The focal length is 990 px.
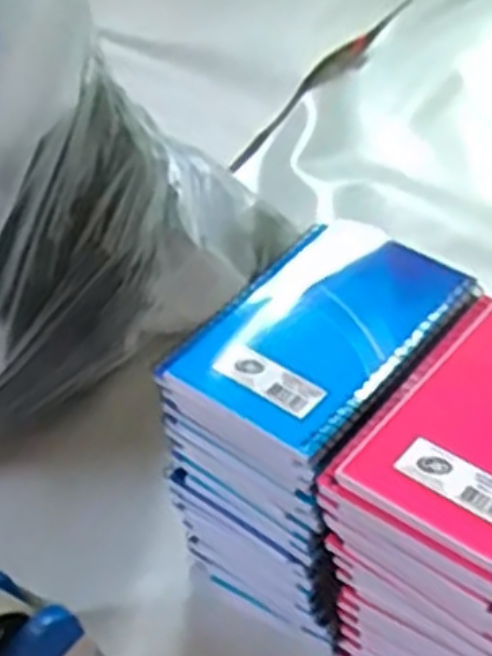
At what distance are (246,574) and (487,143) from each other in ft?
1.434

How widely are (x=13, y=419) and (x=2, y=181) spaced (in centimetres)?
19.0

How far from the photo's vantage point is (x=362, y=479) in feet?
1.254

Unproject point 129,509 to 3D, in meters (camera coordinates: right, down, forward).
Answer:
(-0.071, 0.110, 0.598)

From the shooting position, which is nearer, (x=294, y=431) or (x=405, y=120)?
(x=294, y=431)

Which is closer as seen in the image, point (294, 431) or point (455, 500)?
point (455, 500)

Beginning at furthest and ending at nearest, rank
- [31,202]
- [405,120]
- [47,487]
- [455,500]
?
1. [405,120]
2. [47,487]
3. [31,202]
4. [455,500]

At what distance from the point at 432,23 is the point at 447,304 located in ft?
1.838

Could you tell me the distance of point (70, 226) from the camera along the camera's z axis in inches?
21.21

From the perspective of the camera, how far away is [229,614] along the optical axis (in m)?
0.532

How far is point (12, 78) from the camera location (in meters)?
0.456

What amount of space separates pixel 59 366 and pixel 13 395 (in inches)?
1.22

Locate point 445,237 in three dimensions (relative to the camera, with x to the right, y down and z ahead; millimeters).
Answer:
(141, -63, 713)

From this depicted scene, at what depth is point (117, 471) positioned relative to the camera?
61.6 cm

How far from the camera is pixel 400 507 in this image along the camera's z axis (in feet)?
1.234

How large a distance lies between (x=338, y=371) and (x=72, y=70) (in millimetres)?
200

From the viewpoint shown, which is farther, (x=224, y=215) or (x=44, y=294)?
(x=224, y=215)

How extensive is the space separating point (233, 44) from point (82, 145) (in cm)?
41.0

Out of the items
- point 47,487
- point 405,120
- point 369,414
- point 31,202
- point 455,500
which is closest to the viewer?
point 455,500

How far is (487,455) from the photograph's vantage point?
386 mm

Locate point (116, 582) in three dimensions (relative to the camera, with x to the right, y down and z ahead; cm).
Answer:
(-7.6, 14.9, 57.2)

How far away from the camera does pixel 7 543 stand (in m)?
0.594

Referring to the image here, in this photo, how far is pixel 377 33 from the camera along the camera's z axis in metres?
0.929
